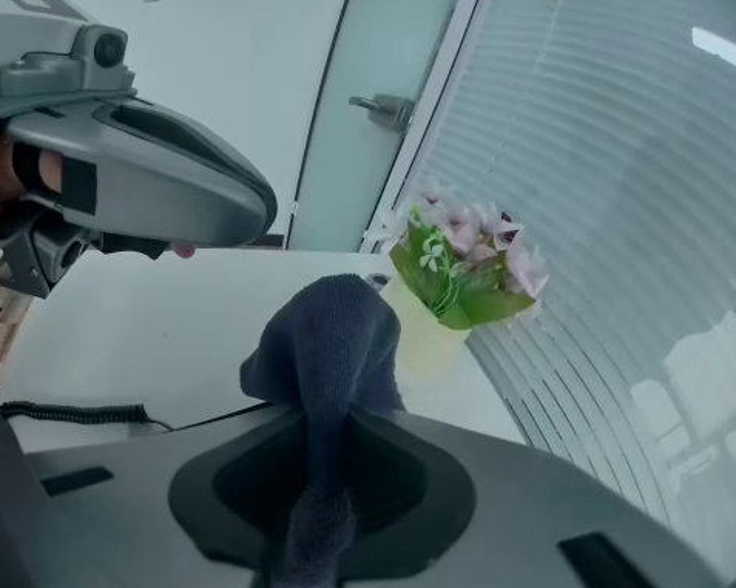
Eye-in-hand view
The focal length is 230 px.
Q1. How far away does point [131, 381] sit from the point where this was shot in mm? Leave out the unit.
A1. 141

Q2. Could you figure out which of the door handle at pixel [384, 108] and point [503, 349] is farther away?
A2. door handle at pixel [384, 108]

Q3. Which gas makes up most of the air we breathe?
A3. Nitrogen

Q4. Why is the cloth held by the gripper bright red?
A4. It's actually dark navy blue.

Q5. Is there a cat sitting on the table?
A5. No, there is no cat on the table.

Q6. what depth is point [184, 344] at
Use mm. Leave out the unit.
A6. 191

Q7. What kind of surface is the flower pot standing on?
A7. A white tabletop

